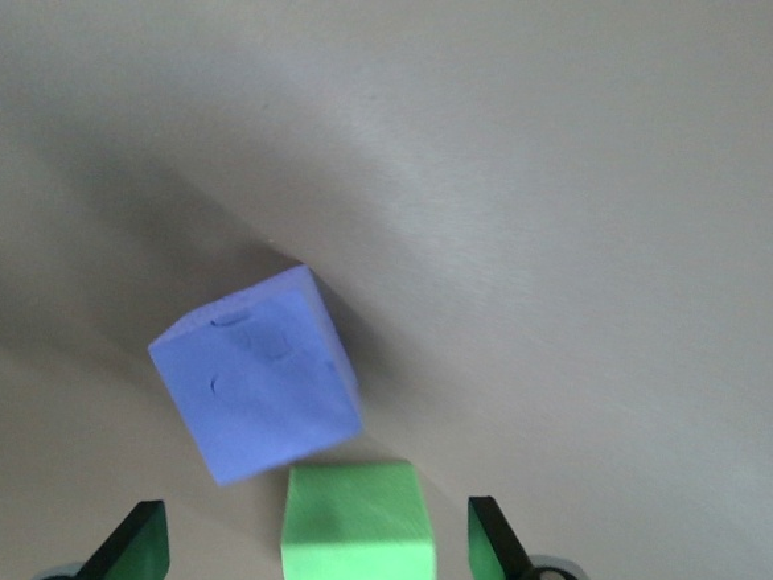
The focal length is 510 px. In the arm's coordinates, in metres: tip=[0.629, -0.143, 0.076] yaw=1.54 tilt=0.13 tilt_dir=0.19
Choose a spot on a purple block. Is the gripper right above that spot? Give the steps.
Purple block: at (254, 369)
Where the gripper would land: (323, 406)
Error right in the image ≈ -0.021 m
Error up in the image ≈ 0.039 m
Image right, in the arm's axes = (cos(yaw), sin(yaw)) = (cos(1.54), sin(1.54)) = (0.031, 1.000)
Image up, in the arm's axes = (-sin(yaw), cos(yaw)) = (-1.000, 0.031)
Move = error right × image right + error up × image up = -0.021 × (0.031, 1.000) + 0.039 × (-1.000, 0.031) = (-0.040, -0.020) m
Goal = tip + move = (0.629, -0.143) + (-0.040, -0.020) = (0.589, -0.163) m
Distance to move = √((-0.040)² + (-0.020)²) = 0.045 m
Lined up (within 0.02 m)? 0.045 ≥ 0.02, so no
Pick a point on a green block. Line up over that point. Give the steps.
Green block: at (357, 531)
Where the gripper would land: (323, 406)
Error right in the image ≈ 0.013 m
Error up in the image ≈ -0.032 m
Image right, in the arm's axes = (cos(yaw), sin(yaw)) = (cos(1.54), sin(1.54)) = (0.031, 1.000)
Image up, in the arm's axes = (-sin(yaw), cos(yaw)) = (-1.000, 0.031)
Move = error right × image right + error up × image up = 0.013 × (0.031, 1.000) + (-0.032) × (-1.000, 0.031) = (0.032, 0.012) m
Goal = tip + move = (0.629, -0.143) + (0.032, 0.012) = (0.661, -0.131) m
Distance to move = √(0.032² + 0.012²) = 0.034 m
Lined up before moving (within 0.02 m)? 0.034 ≥ 0.02, so no
